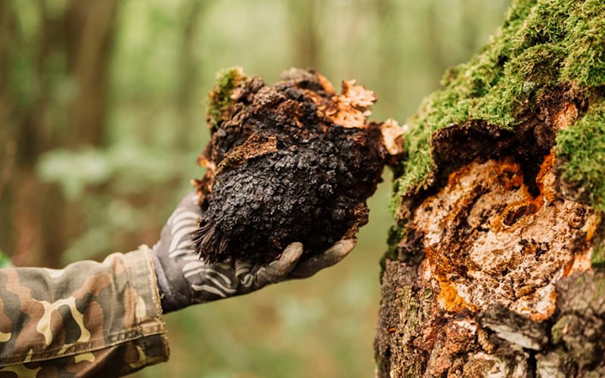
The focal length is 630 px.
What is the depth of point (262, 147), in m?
0.558
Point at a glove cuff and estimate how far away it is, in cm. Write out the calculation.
Position in the image: (168, 289)
Edge pixels: (151, 253), (178, 309)
Span in pixels = sqrt((178 - 151)**2 + (309 - 253)**2) = 62 px
Real span ~ 6.1 cm
Distance from the camera = focal length * real span / span in pixels = 630 * 6.1 / 62 = 62.0 cm
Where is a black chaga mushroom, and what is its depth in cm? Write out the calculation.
Position in the image: (288, 165)
Edge pixels: (194, 242), (373, 92)
Span in pixels = sqrt((373 - 194)**2 + (242 - 92)**2) = 234 px
Real span ~ 21.3 cm
Distance from the camera = focal length * real span / span in pixels = 630 * 21.3 / 234 = 57.3 cm
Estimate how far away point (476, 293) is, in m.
0.505
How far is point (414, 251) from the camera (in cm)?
55.0
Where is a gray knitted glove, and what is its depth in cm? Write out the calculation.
Position in the image: (226, 274)
Edge pixels: (155, 264), (341, 259)
Span in pixels = sqrt((341 - 155)**2 + (264 - 259)**2) = 186 px
Real span ~ 18.0 cm
Distance from the camera = focal length * real span / span in pixels = 630 * 18.0 / 186 = 61.0 cm
